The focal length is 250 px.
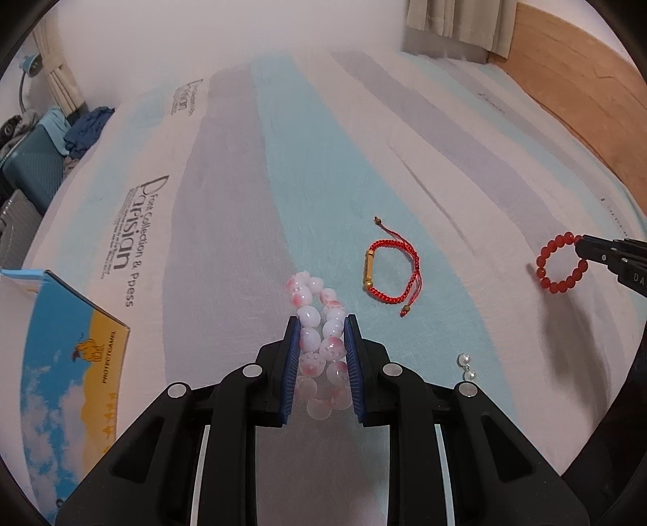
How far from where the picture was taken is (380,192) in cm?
30.1

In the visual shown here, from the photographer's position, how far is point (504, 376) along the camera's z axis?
0.557 ft

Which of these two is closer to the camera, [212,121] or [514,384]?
[514,384]

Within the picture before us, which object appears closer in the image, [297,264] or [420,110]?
[297,264]

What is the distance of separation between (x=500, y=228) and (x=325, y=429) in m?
0.31

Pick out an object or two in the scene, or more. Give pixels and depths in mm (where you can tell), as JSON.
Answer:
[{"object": "red braided cord bracelet", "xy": [390, 270]}, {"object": "striped bed sheet", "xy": [226, 227], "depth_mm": 277}, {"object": "open cardboard box", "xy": [68, 344]}, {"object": "pink-and-white bead bracelet", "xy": [318, 336]}]

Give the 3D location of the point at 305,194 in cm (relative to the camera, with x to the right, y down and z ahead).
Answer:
(-2.0, -9.0, 30.3)

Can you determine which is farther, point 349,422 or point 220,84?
point 220,84

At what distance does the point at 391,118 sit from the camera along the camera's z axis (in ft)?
1.46

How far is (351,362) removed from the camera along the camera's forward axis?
9.1 centimetres

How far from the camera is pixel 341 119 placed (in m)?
0.43

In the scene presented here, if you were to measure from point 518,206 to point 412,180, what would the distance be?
185 millimetres

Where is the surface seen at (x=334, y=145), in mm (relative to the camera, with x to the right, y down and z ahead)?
(21, -196, 373)

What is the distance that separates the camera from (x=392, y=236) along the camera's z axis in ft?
0.84

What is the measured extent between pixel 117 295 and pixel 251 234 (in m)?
0.19

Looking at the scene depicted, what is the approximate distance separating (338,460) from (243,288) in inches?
6.89

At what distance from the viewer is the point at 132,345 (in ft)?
0.62

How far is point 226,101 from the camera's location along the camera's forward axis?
535 millimetres
